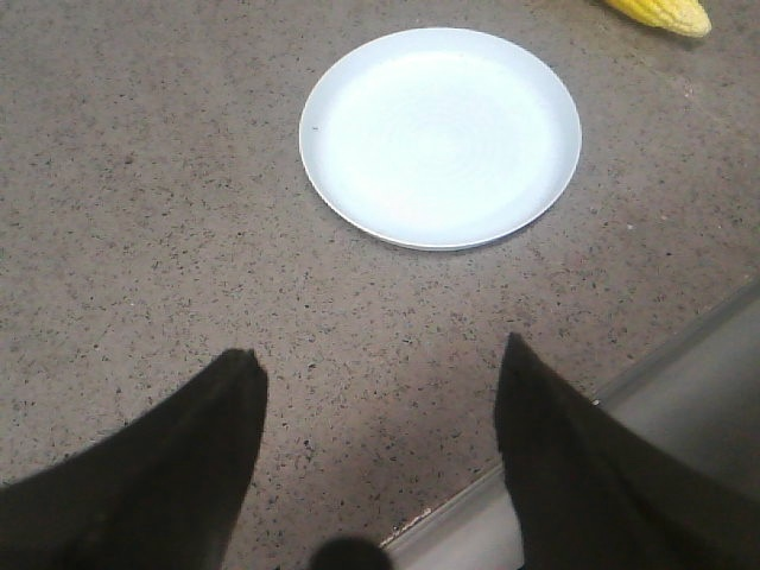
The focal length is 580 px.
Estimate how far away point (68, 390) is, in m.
0.33
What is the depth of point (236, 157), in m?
0.40
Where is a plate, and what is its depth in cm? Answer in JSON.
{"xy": [439, 133], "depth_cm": 39.8}
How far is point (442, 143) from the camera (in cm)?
39.4
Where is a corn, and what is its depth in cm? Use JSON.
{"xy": [679, 20], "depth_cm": 41.5}
